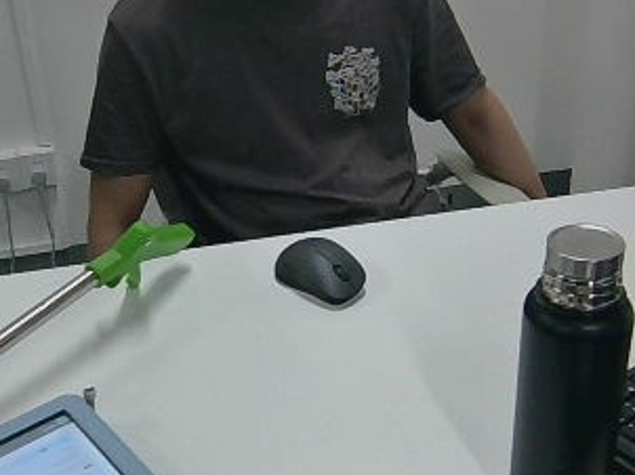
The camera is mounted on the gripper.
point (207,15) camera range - 1.247 m
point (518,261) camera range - 1.041 m
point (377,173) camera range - 1.369 m
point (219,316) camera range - 0.971 m
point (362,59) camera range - 1.325 m
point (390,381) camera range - 0.873 m
